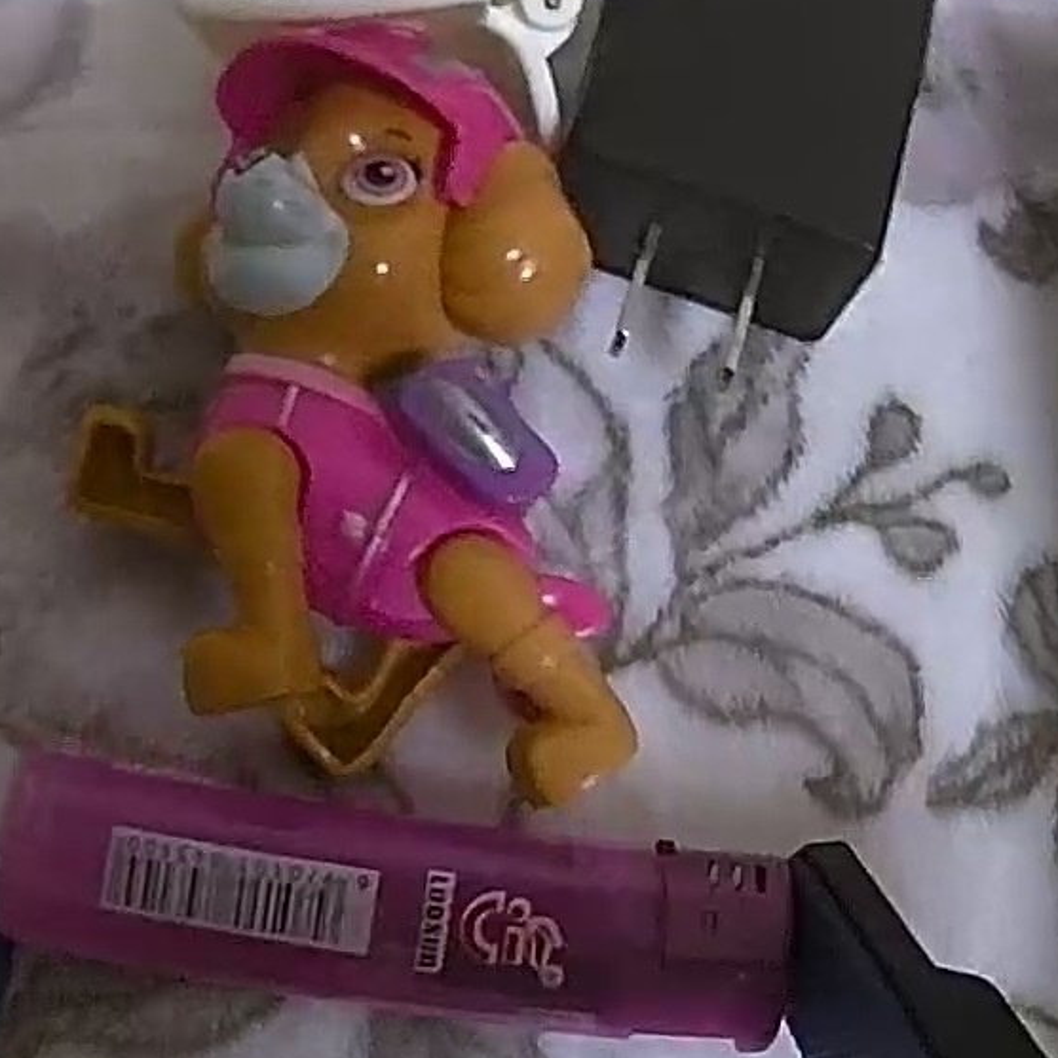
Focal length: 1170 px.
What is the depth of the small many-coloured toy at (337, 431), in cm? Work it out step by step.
Real size ≈ 7.4 cm
Opposite edges: (298, 30), (368, 748)
Apparent size = √((368 - 298)² + (748 - 30)²) = 721 px
Depth = focal length · real size / apparent size = 1170 · 7.4 / 721 = 12.0 cm
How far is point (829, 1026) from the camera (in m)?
0.10
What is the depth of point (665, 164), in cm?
11.8
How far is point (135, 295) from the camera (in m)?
0.14
